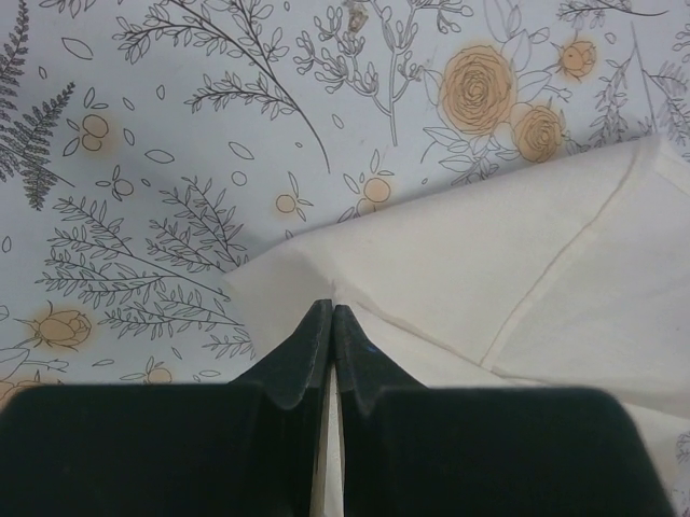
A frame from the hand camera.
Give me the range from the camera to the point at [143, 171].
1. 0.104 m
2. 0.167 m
2
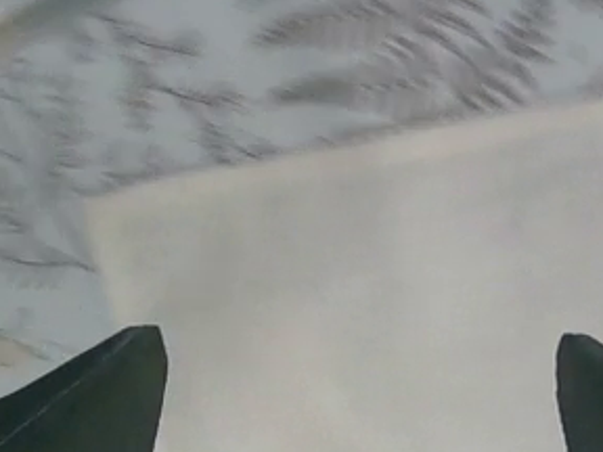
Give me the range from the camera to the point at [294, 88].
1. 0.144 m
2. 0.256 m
2
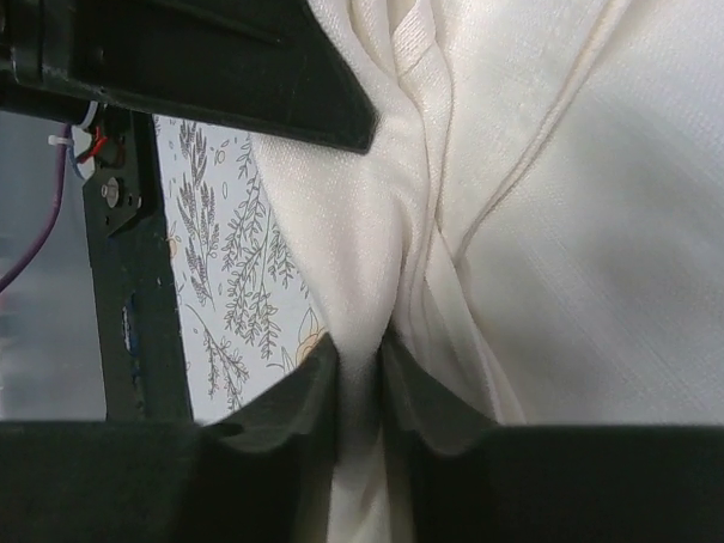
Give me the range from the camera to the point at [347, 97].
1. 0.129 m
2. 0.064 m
1
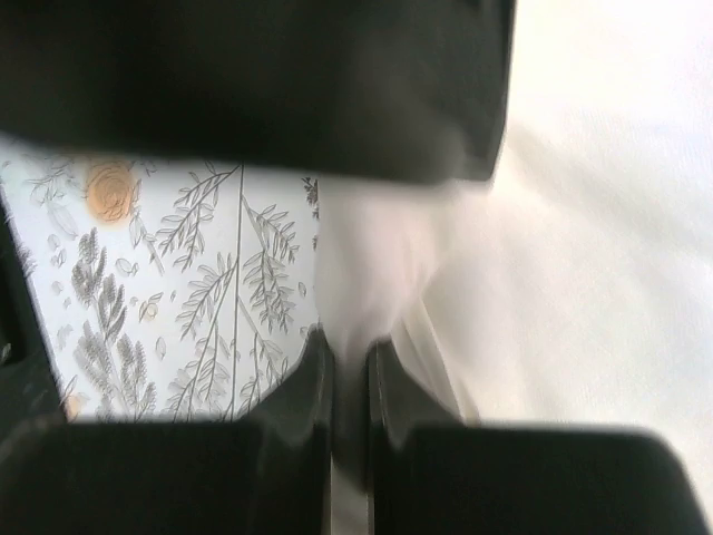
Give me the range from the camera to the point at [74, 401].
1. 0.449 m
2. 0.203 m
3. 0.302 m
2
